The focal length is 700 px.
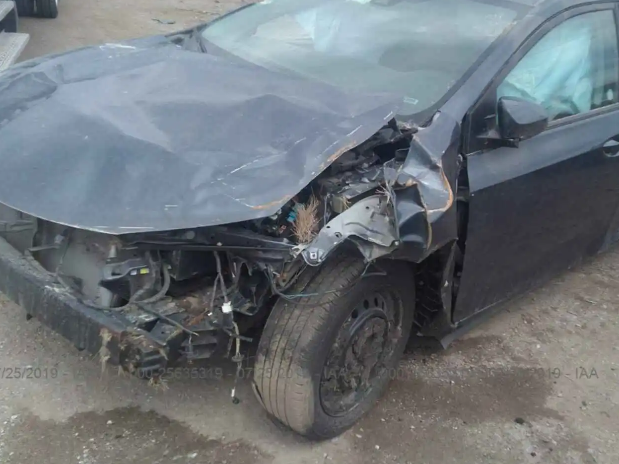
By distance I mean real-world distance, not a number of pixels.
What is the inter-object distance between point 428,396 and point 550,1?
74.1 inches

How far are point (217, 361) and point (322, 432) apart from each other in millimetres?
660

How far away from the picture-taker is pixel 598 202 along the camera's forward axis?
11.1 ft

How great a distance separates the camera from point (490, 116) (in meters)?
2.74

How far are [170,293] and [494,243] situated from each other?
1.31m

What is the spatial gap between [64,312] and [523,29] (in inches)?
84.5

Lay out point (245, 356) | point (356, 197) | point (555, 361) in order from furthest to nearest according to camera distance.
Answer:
point (555, 361) → point (245, 356) → point (356, 197)

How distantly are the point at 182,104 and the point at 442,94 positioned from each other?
40.9 inches

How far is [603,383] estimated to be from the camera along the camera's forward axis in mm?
3301

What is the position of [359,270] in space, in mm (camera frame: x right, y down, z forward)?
(182, 138, 2520)

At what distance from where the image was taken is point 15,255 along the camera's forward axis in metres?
2.65

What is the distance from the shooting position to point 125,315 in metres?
2.34

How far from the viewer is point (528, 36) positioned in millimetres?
2931

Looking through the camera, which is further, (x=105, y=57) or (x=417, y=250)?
(x=105, y=57)

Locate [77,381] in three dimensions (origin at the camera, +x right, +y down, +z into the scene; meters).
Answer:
(-0.97, 0.62, 3.09)

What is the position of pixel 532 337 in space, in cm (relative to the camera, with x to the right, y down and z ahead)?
(116, 55, 359)

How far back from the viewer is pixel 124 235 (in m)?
2.41

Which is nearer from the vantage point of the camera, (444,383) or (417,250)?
(417,250)

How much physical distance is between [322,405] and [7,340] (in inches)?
60.2

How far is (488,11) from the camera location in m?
3.15

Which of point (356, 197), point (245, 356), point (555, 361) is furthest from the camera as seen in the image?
point (555, 361)

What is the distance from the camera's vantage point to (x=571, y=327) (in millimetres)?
3715
